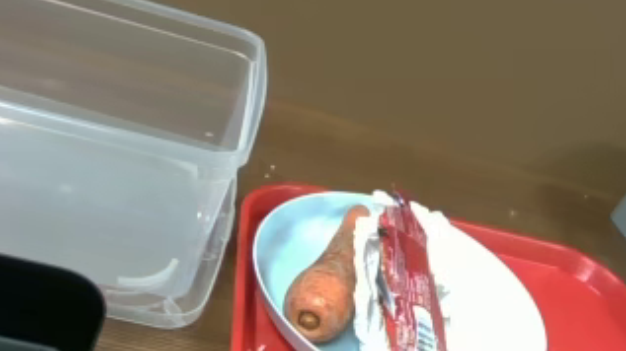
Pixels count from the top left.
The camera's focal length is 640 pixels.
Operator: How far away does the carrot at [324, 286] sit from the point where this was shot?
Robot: 33.2cm.
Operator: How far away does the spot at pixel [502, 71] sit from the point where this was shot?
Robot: 61.3cm.
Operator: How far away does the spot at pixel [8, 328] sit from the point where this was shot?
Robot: 29.2cm.
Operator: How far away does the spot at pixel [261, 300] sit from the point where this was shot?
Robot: 36.2cm.
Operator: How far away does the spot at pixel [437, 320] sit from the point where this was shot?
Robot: 33.6cm.
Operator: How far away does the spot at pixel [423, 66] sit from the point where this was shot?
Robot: 60.8cm.
